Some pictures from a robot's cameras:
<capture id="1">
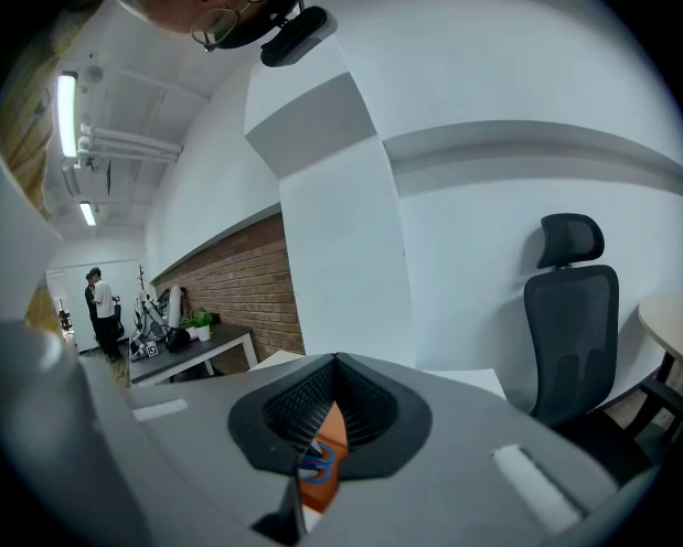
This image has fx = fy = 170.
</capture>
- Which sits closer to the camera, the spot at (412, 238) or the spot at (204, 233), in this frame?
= spot at (412, 238)
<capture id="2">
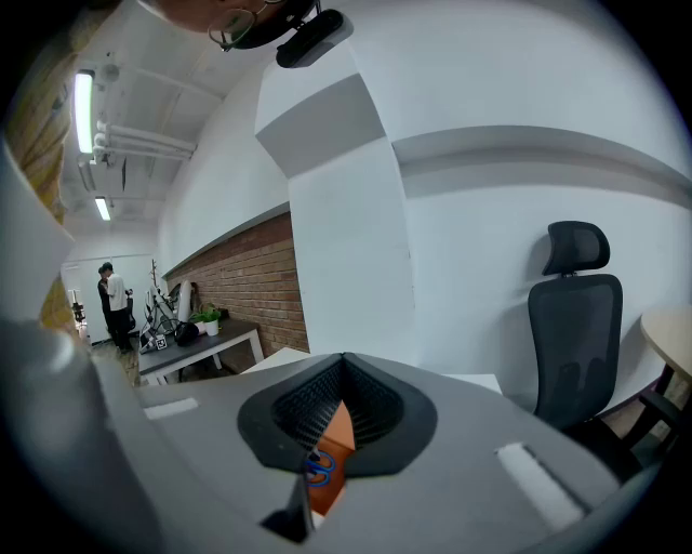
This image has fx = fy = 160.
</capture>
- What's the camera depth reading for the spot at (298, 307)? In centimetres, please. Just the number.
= 88.8
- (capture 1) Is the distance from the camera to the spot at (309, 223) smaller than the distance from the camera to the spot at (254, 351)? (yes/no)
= yes
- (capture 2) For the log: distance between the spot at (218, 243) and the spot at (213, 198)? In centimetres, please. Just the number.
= 38.2
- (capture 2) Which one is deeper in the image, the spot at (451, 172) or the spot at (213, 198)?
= spot at (213, 198)
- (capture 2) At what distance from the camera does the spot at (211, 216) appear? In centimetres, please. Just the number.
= 101.5
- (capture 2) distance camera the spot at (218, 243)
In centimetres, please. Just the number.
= 117.0
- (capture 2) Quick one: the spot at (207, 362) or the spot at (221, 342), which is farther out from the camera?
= spot at (207, 362)
